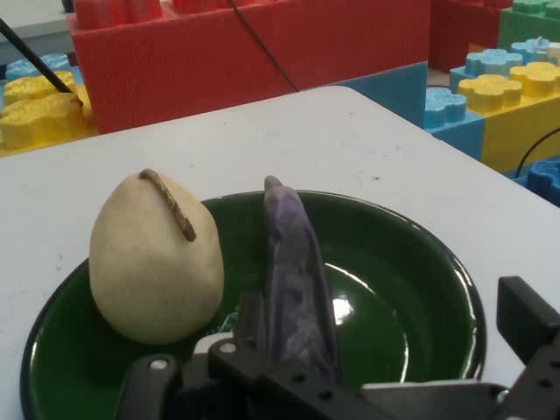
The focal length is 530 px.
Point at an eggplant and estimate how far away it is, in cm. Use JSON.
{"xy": [293, 279], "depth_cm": 26.9}
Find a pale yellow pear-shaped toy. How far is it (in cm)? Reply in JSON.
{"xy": [157, 257], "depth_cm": 24.9}
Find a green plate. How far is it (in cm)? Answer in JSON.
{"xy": [420, 263], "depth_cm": 29.7}
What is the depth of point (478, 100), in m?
1.131
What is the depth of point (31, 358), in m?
0.248
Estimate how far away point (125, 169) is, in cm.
48.3
